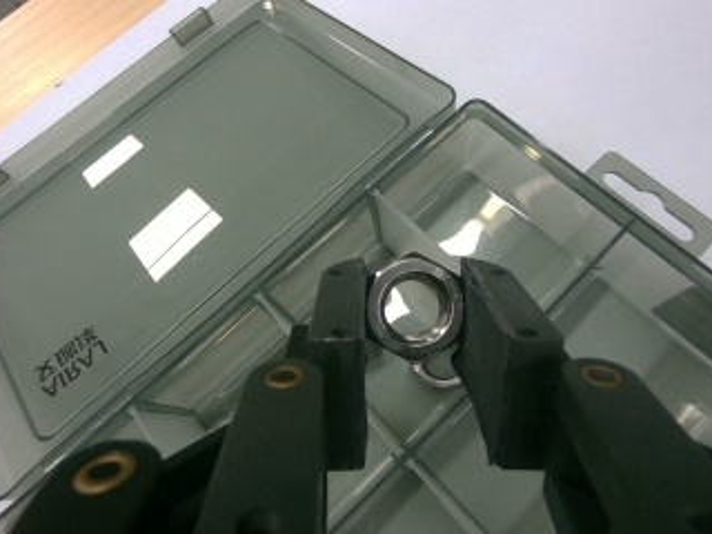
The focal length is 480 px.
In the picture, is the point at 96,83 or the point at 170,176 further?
the point at 96,83

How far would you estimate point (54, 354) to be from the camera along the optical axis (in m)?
0.187

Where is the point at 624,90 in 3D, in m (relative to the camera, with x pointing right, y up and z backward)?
(0.113, 0.075, -0.198)

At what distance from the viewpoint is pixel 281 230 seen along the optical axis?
0.192 m

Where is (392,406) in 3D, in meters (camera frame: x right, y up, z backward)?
(0.013, -0.049, -0.168)

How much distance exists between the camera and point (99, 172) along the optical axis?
8.50 inches

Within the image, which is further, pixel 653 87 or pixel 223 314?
pixel 653 87

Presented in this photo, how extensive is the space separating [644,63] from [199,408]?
229 millimetres

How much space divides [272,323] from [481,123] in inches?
4.10

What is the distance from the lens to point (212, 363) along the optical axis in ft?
0.595

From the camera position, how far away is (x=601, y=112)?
19.6cm

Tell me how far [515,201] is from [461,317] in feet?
0.364

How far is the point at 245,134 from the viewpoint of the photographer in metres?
0.212

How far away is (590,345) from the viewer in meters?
0.165

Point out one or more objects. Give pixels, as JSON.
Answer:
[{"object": "metal nut", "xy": [414, 279]}]

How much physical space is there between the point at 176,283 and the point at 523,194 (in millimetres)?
137

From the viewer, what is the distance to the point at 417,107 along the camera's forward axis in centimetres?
20.5

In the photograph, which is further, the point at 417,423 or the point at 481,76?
the point at 481,76
